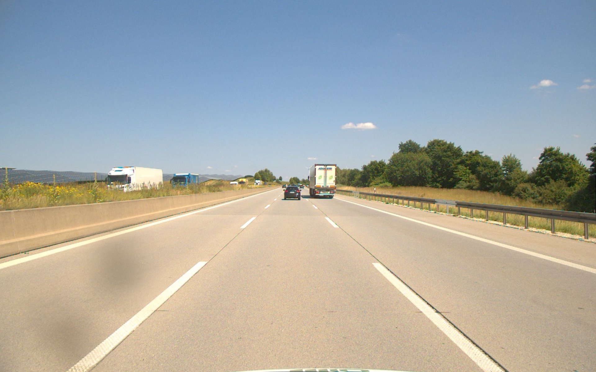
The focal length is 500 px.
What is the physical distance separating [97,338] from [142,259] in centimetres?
565

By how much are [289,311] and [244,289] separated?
1.47 metres

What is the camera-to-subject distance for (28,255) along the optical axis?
433 inches

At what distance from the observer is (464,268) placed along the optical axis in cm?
951

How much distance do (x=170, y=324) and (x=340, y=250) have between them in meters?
7.05

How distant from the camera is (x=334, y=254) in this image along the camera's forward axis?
11402mm

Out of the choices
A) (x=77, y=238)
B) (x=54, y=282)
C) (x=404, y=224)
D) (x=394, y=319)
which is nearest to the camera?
(x=394, y=319)

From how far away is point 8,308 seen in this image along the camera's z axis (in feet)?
20.7

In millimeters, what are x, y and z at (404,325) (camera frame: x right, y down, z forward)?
(1138, 1526, 5642)

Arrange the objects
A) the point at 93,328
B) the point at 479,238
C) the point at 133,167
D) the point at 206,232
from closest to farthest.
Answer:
the point at 93,328 → the point at 479,238 → the point at 206,232 → the point at 133,167

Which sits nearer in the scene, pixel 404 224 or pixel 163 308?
pixel 163 308

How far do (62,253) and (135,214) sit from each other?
8045 mm

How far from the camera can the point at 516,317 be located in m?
5.92

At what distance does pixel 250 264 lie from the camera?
995 cm

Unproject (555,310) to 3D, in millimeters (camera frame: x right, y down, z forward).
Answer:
(3181, 1533, 6307)

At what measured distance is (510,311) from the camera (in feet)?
20.7

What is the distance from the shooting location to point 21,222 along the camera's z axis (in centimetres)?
1127

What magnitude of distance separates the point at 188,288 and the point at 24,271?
3.68 m

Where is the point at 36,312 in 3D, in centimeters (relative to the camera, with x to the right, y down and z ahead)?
(-326, 152, 614)

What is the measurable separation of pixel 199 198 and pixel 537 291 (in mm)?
27327

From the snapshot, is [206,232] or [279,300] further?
[206,232]

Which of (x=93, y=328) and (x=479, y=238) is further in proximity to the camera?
(x=479, y=238)

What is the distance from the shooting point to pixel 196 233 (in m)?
16.2
